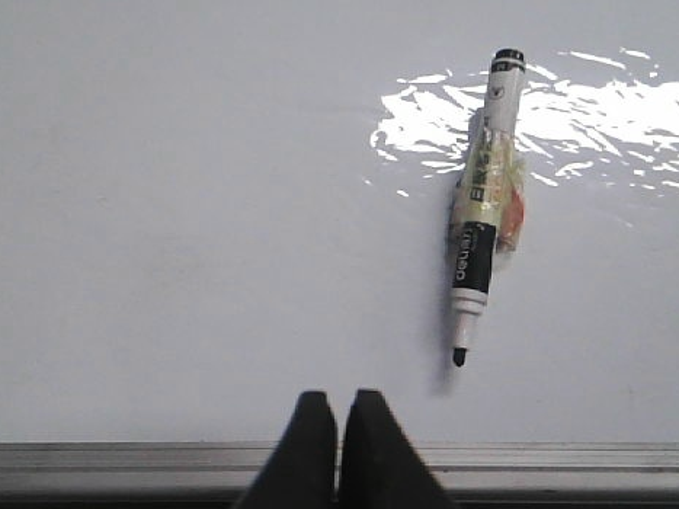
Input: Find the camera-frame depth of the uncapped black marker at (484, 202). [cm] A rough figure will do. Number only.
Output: 29
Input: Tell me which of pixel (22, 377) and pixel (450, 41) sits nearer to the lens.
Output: pixel (22, 377)
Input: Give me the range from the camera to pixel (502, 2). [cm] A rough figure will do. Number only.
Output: 35
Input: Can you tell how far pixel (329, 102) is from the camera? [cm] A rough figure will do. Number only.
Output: 33
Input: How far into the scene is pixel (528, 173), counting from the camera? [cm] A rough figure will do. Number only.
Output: 32
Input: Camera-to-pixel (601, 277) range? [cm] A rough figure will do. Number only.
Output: 31
